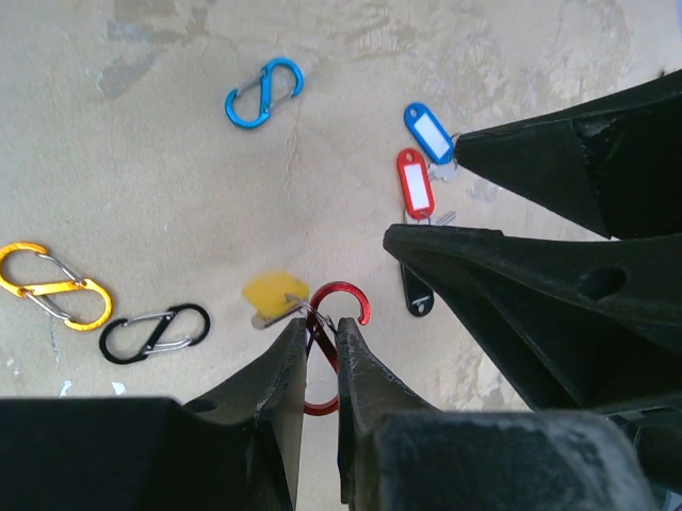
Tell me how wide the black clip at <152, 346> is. 0.8 inches
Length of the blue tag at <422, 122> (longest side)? 1.9 inches
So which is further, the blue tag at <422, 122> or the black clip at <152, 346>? the blue tag
